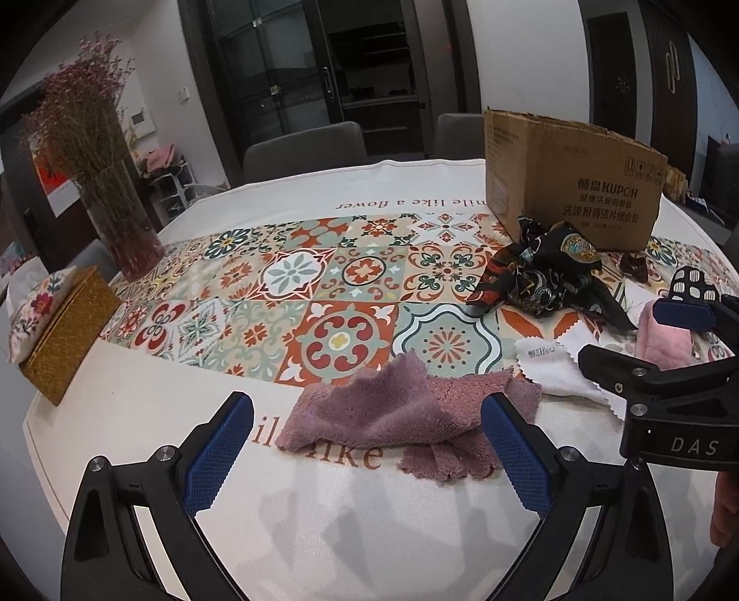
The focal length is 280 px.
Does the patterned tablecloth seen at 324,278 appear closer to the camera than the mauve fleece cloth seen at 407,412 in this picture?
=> no
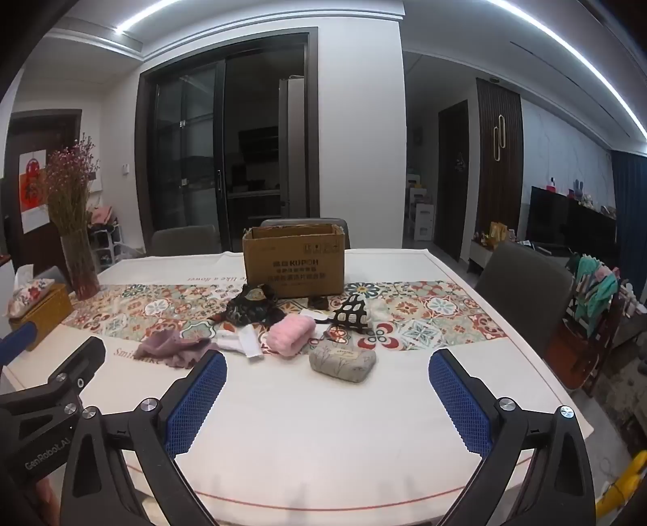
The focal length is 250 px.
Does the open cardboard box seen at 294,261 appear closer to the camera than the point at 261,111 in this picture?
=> yes
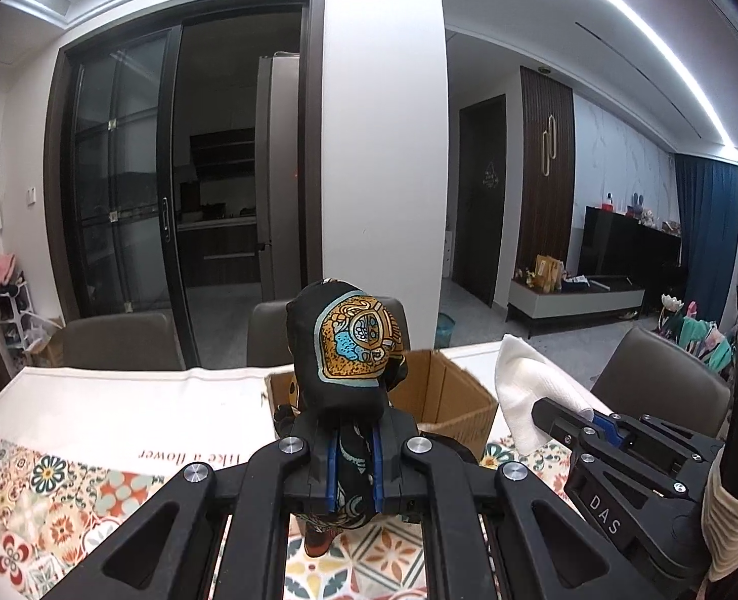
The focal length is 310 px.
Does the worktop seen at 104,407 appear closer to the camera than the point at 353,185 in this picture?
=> yes
